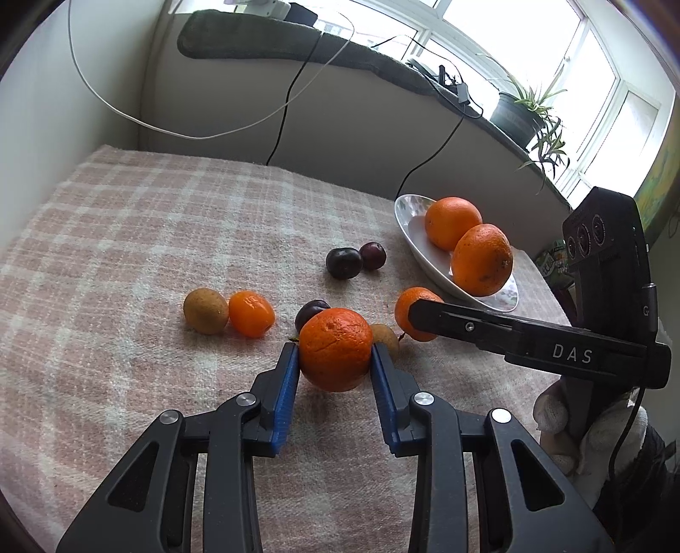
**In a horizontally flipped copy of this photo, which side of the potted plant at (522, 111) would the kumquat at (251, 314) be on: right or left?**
right

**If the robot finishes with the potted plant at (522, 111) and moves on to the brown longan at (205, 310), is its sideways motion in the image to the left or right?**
left

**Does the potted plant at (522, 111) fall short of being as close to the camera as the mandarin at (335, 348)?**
yes

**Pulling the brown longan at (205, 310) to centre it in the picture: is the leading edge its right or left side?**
right

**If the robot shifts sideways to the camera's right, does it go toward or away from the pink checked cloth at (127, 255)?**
away from

